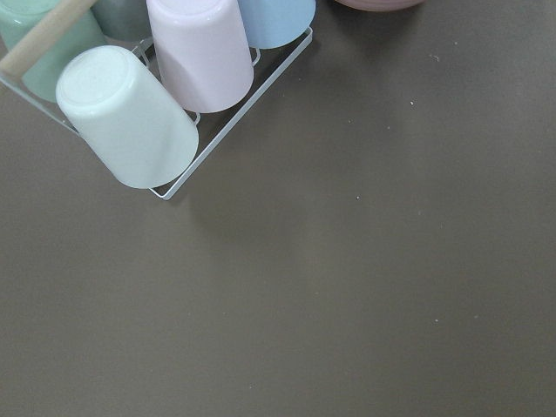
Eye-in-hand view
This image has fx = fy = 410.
[request] How far away does the point at (366, 342) sit from the point where this was shot in centimeters? Round it.
[reply] Roughly 37 cm
[request] Depth reading at the point at (179, 60) in centimeters? Round it.
[reply] Roughly 28 cm
[request] The point at (319, 292) is how far from the camera in centimeters? Round it.
[reply] Roughly 38 cm
[request] What distance separates the point at (383, 115) from the camera in centimeters? Round it.
[reply] Roughly 40 cm
[request] Distance of the point at (220, 89) from the lens in centimeters? Round it.
[reply] Roughly 30 cm
[request] What is the distance between the camera and the point at (71, 164) in centimeters? Round it.
[reply] Roughly 41 cm
